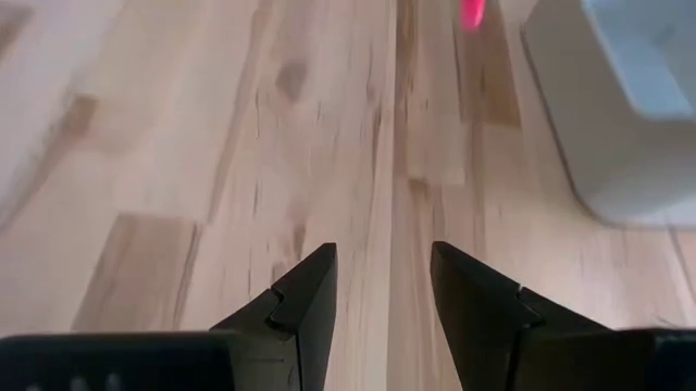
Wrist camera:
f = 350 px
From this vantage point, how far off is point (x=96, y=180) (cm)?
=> 16.9 cm
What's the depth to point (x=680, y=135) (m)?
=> 0.151 m
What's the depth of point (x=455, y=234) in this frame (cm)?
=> 18.9 cm
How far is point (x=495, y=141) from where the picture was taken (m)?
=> 0.223 m
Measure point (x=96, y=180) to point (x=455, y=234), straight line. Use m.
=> 0.183 m
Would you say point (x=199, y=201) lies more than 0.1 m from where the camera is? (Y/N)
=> Y
